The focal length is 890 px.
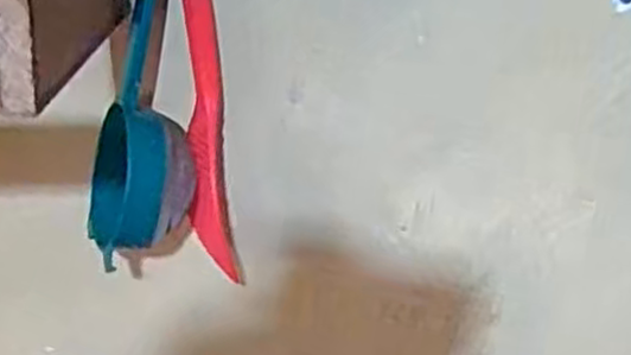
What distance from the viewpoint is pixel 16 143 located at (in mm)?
524

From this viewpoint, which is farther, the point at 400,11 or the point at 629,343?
the point at 629,343

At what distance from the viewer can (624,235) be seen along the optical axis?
57.0 cm

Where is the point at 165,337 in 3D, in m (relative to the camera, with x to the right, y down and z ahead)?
(-0.100, 0.106, 0.581)

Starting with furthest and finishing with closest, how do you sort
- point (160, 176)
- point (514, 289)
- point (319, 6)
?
point (514, 289) → point (319, 6) → point (160, 176)

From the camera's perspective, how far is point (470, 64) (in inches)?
20.61

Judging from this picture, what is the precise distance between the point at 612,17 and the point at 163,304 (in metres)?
0.321

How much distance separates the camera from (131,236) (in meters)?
0.459

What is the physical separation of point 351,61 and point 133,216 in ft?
0.515

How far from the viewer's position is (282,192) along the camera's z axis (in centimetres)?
54.5

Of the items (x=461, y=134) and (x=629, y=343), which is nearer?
(x=461, y=134)

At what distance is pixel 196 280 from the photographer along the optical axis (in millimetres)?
562

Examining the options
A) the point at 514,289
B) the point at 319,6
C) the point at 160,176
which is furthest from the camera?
the point at 514,289

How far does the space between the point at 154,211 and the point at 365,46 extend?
0.156 metres

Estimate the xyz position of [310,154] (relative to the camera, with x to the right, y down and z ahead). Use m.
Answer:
(-0.004, -0.014, 0.537)

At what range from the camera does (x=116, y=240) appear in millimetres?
454

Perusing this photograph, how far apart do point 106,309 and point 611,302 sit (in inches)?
12.96

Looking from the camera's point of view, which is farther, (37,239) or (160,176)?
(37,239)

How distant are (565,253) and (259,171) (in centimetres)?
20.0

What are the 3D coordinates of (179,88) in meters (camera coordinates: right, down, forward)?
(-0.079, -0.052, 0.512)

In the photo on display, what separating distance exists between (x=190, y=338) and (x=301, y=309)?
0.253 feet

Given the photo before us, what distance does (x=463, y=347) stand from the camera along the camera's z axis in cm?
59.4

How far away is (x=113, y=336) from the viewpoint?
581 mm
